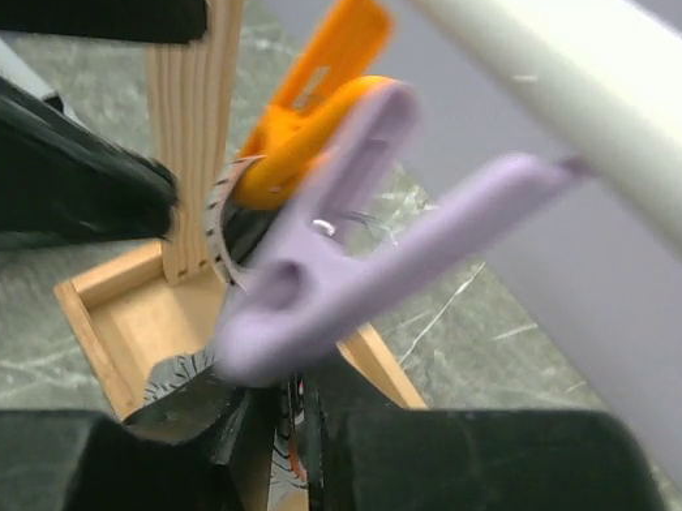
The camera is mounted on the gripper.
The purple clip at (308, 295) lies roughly 5.5 cm from the fingertips.
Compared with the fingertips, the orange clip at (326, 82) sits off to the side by 0.9 cm right.
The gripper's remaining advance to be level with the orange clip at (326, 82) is 2.7 cm.
